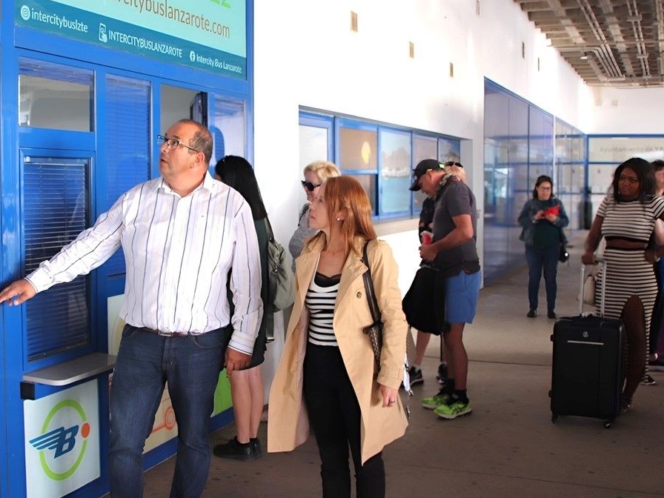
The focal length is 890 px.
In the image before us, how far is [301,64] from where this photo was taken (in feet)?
21.5

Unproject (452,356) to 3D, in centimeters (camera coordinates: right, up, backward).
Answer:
(76, -67, -555)

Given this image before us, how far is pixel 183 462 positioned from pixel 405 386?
1.36 metres

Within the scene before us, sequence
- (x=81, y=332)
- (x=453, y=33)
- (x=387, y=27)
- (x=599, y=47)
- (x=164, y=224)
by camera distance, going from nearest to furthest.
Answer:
(x=164, y=224), (x=81, y=332), (x=387, y=27), (x=453, y=33), (x=599, y=47)

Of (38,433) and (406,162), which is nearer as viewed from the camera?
(38,433)

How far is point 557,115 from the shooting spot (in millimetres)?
21204

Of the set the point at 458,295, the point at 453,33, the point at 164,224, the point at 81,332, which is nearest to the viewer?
the point at 164,224

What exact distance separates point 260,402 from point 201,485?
1.22 meters

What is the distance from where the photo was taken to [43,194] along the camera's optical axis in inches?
150

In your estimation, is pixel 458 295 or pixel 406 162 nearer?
pixel 458 295

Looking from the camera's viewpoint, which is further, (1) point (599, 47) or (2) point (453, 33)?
(1) point (599, 47)

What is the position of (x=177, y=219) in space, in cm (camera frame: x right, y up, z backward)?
(-61, 11, -350)

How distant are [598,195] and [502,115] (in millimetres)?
16071

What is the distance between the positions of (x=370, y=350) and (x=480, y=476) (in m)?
1.66

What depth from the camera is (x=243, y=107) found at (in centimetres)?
554

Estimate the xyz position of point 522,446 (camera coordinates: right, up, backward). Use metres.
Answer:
(1.10, -1.14, -5.06)

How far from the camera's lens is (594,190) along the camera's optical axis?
95.9ft

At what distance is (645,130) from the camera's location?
28.4 meters

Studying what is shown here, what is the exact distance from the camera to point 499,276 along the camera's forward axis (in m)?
14.4

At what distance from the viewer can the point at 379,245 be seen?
10.8 feet

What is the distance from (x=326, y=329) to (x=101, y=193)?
4.97ft

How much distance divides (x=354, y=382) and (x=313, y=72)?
412 cm

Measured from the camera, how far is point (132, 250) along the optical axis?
139 inches
